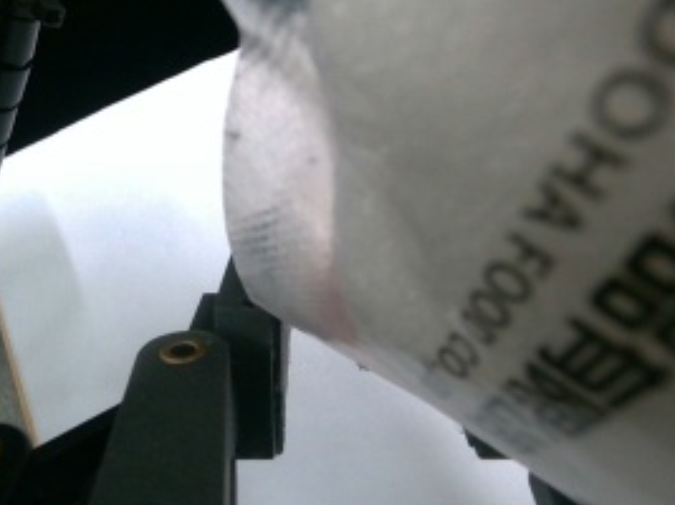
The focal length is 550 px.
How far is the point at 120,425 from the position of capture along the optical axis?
0.06m

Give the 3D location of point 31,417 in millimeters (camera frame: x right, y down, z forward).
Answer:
(-134, 73, 237)

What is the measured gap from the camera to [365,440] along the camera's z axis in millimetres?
210

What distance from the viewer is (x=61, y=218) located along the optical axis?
0.31 meters

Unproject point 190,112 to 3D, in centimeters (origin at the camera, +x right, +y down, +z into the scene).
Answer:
(-9.5, -9.1, 35.2)

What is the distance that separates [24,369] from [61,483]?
220mm

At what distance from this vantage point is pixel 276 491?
204mm

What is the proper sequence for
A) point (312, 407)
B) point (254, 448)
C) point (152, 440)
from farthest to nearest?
1. point (312, 407)
2. point (254, 448)
3. point (152, 440)

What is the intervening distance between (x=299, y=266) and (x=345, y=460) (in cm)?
15.4

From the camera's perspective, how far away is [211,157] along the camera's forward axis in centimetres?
32.4

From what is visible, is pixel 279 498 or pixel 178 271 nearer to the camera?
pixel 279 498

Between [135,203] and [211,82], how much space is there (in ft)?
0.36

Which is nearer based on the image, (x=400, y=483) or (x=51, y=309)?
(x=400, y=483)

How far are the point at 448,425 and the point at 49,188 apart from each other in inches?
10.58

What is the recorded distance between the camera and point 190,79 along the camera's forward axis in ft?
1.23

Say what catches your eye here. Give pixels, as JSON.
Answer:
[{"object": "printed bag", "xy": [590, 162]}]

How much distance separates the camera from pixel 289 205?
0.07 m

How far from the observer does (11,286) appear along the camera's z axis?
0.28 metres
